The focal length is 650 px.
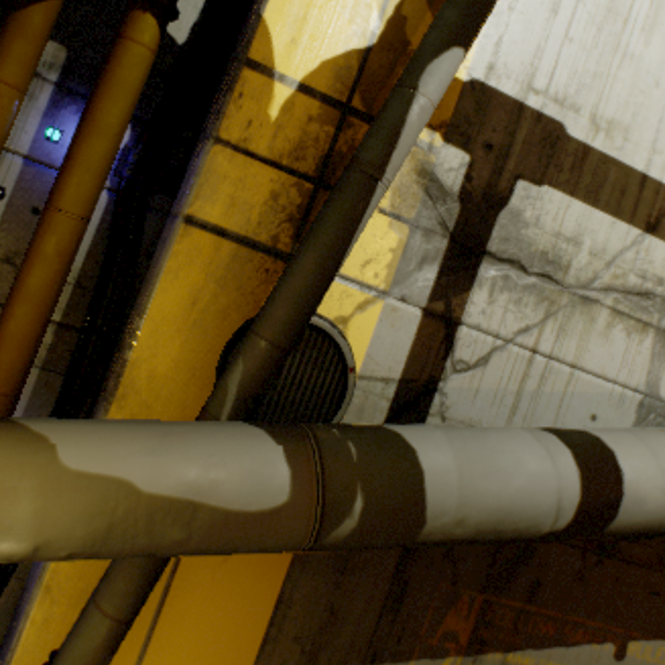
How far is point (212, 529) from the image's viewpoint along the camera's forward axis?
2539 millimetres

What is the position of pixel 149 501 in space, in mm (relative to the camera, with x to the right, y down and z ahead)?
(-671, 586, 2424)

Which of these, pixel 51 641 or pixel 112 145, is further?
pixel 51 641

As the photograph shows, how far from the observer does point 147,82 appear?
363cm

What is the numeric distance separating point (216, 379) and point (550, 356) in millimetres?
2225

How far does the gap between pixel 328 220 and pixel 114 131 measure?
1244 mm

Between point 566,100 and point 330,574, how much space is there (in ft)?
10.8

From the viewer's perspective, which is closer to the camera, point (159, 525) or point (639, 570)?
point (159, 525)

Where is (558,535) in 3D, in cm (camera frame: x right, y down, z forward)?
(98, 86, 321)

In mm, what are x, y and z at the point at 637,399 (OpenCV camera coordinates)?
(2063, 404, 4831)

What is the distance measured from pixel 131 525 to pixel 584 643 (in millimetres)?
3793

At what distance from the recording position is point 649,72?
4.40m

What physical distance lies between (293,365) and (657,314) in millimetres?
2669

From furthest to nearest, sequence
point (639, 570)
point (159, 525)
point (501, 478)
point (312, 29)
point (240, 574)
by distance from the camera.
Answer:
1. point (639, 570)
2. point (240, 574)
3. point (312, 29)
4. point (501, 478)
5. point (159, 525)

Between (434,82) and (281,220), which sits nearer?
(434,82)

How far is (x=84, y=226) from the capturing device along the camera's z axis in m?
3.35

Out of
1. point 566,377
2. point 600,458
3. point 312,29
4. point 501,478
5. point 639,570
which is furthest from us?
point 639,570

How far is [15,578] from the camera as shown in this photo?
12.9 feet

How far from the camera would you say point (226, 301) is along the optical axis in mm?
3627

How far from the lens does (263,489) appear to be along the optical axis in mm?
2592

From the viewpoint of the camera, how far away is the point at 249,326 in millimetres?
3674

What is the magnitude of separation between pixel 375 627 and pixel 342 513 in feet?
6.47

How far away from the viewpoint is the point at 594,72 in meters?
4.24
